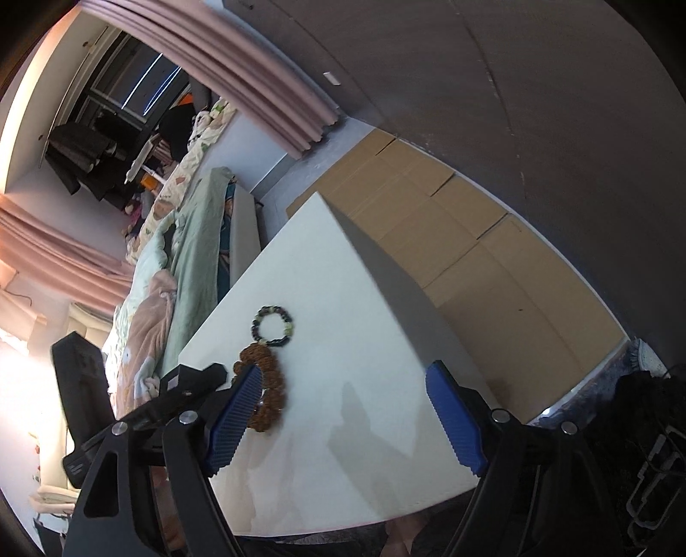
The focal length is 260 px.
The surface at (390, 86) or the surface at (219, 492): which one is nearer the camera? surface at (219, 492)
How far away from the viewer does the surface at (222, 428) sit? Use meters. 0.074
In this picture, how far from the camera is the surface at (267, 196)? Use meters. 1.715
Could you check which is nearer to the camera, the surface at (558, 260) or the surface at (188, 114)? surface at (558, 260)
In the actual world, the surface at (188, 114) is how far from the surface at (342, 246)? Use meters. 2.270
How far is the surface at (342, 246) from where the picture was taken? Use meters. 0.264
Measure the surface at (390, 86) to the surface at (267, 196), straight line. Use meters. 1.281
